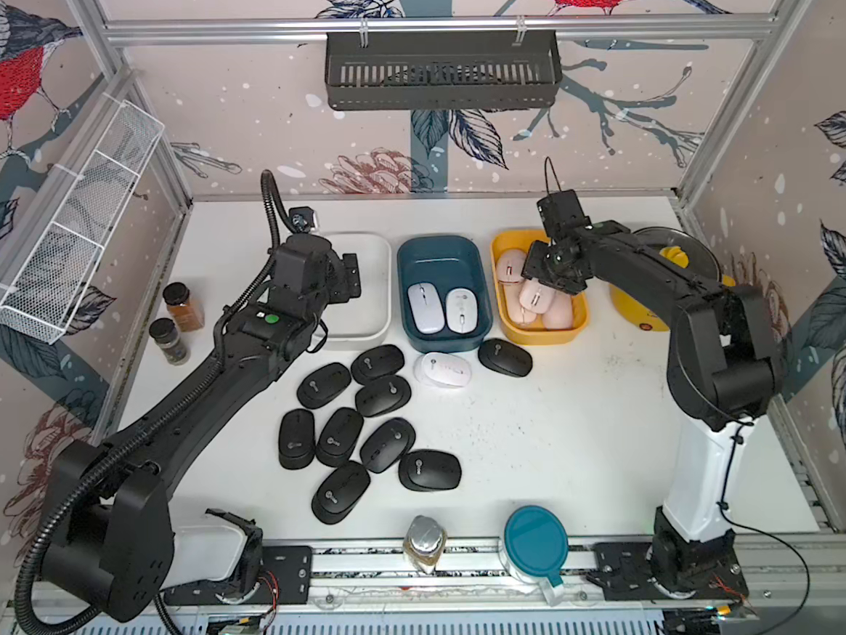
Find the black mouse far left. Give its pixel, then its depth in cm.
(298, 428), 87.0 cm
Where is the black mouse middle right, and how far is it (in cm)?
(395, 435), 85.1 cm
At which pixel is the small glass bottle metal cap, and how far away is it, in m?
(425, 540), 0.677 m
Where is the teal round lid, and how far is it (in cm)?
(536, 543), 70.6 cm
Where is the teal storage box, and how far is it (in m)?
(444, 280), 1.061 m
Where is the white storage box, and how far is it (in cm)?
(362, 319), 100.3 cm
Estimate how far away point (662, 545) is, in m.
0.663
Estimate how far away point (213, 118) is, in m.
1.117
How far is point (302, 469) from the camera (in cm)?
83.5
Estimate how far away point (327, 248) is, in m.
0.652
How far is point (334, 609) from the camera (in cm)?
72.3
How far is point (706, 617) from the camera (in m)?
0.712
